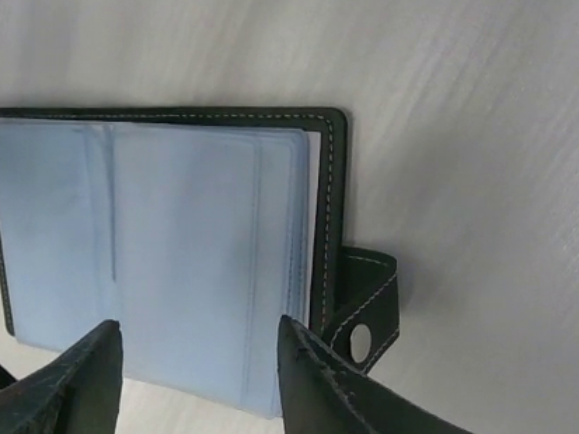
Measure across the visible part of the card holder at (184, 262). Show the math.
Physical span ~ 10.2 cm
Opposite edges: (189, 108), (191, 392)
Apparent span = sqrt((191 - 189)**2 + (392 - 108)**2) = 284 px
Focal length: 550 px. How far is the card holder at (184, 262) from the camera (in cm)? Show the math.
Distance from the camera = focal length * physical span / apparent span = 550 * 10.2 / 284 = 19.8 cm
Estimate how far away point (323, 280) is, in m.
0.168
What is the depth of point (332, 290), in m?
0.168
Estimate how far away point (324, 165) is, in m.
0.160
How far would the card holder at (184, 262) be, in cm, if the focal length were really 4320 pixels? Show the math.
Distance from the camera = focal length * physical span / apparent span = 4320 * 10.2 / 284 = 155.2 cm
